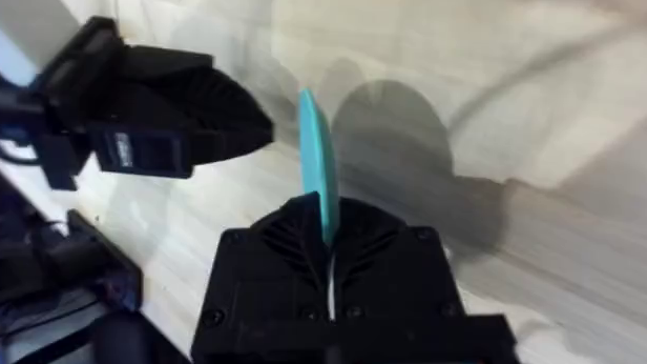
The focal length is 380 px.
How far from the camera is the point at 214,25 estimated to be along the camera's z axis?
1.075 feet

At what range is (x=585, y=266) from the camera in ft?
0.680

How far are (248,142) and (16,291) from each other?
39.9cm

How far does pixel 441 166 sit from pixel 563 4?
104mm

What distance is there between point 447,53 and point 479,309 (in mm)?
162

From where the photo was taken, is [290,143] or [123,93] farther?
[290,143]

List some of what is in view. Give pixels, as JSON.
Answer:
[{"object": "plate", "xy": [318, 162]}]

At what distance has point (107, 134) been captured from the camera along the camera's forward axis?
0.666 ft

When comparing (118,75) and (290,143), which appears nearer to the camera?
(118,75)

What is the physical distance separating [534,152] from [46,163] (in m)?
0.263

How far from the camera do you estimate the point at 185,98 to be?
0.774ft

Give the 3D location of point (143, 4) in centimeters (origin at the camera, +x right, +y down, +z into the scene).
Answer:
(-18.0, -17.7, 38.1)

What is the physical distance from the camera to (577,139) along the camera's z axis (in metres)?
0.194

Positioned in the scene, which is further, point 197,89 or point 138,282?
point 138,282

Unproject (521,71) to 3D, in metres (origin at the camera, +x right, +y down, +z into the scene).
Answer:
(0.104, -0.058, 0.200)

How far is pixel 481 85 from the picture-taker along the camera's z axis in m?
0.214

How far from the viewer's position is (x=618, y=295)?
202 mm

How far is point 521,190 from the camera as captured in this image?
216 millimetres
